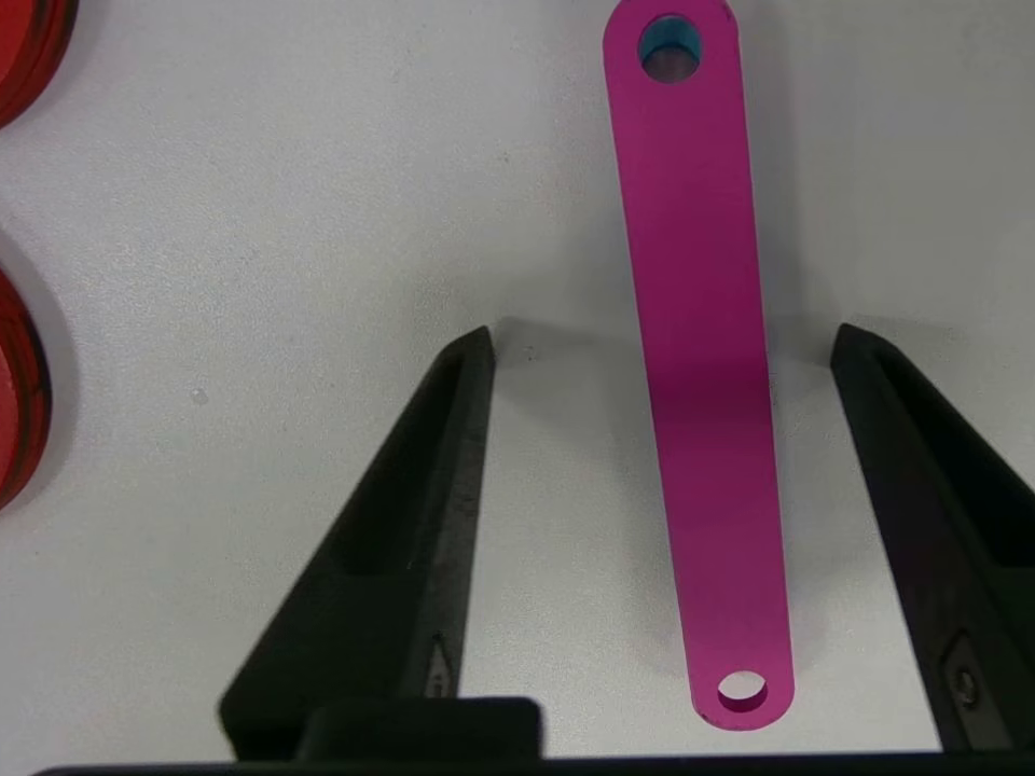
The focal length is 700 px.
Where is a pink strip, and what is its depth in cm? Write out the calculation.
Position in the image: (677, 120)
Opposite edges: (647, 368), (765, 357)
Span in the image = √((765 - 647)² + (368 - 357)²) = 119 px
Physical span ≈ 1.9 cm
Depth = focal length × physical span / span in the image = 700 × 1.9 / 119 = 11.2 cm
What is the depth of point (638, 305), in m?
0.11
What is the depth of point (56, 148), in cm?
11.7
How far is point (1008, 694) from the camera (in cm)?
7.3
